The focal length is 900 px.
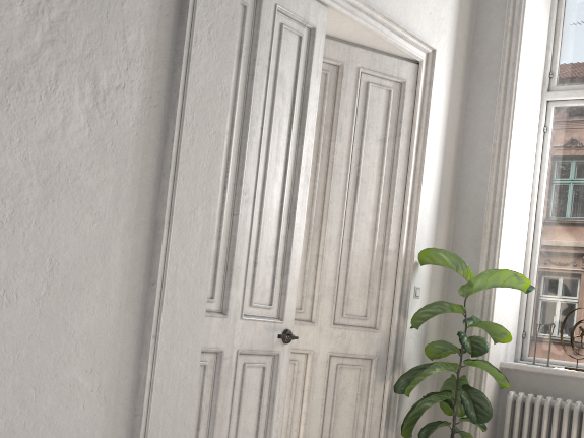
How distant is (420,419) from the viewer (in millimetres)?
6170

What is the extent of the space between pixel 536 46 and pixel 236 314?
11.0 feet

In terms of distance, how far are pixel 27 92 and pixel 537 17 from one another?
430 centimetres

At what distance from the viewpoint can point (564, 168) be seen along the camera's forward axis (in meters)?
6.59

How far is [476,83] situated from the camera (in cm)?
651

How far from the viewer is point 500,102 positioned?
20.9 ft

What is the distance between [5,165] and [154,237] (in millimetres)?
852

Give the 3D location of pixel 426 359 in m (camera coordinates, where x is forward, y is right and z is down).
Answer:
(6.20, 0.92, 0.96)

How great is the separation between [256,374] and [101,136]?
5.36 ft

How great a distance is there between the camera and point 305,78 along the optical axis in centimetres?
497

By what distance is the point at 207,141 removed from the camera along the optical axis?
425 cm

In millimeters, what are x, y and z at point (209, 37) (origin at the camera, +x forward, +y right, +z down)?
(4248, -386, -843)

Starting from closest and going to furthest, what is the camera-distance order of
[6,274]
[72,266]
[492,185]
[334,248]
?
[6,274], [72,266], [334,248], [492,185]

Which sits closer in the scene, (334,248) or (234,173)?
(234,173)

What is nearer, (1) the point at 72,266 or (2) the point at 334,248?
(1) the point at 72,266

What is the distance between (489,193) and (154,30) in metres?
3.11

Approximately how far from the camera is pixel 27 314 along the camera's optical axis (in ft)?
11.2

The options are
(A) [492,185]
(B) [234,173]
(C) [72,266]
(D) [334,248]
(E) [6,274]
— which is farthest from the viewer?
(A) [492,185]

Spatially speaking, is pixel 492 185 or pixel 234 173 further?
pixel 492 185

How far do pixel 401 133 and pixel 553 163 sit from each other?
1406mm

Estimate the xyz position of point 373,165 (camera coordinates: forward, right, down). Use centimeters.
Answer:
(578, 51, -34)

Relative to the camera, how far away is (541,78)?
6710 millimetres

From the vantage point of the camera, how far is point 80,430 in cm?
363
